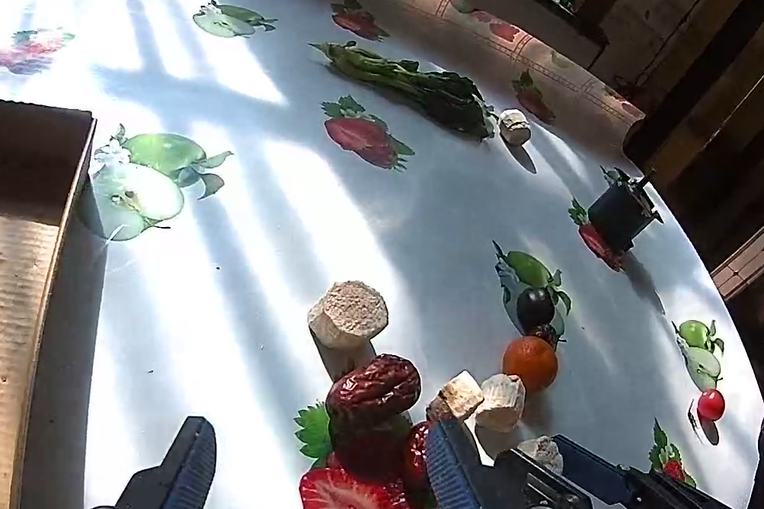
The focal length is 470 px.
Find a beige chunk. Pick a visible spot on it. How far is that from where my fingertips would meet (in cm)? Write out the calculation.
Where the fingertips would meet: pixel (321, 425), depth ≈ 13.1 cm
Beige chunk: pixel (352, 311), depth ≈ 20.9 cm
Ahead = object depth − fingertip depth = 20.9 − 13.1 = 7.8 cm
Right of the fingertips ≈ 1.4 cm
Down from the fingertips ≈ -3.1 cm
Distance = √(ahead² + right² + down²) = √(7.8² + 1.4² + (-3.1)²) = 8.5 cm
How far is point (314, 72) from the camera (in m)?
0.371
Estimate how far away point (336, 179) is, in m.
0.293
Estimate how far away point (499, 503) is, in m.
0.080
